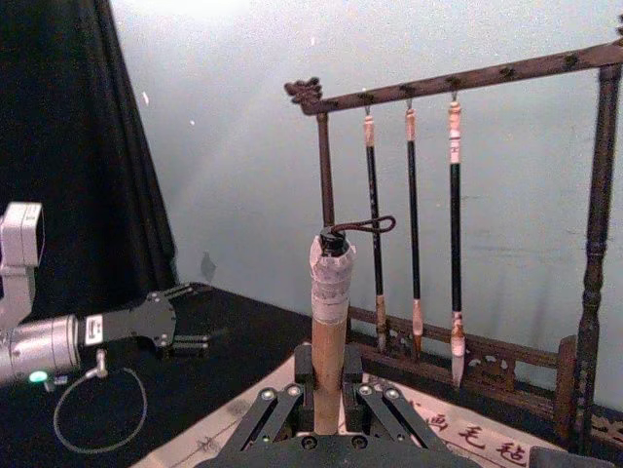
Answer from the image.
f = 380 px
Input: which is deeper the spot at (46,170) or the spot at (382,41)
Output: It would be the spot at (46,170).
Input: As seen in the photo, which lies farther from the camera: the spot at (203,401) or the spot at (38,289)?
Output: Looks like the spot at (38,289).
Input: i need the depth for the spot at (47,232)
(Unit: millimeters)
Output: 857 mm or so.
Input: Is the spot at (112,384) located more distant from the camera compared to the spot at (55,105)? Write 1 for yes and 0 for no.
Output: 0
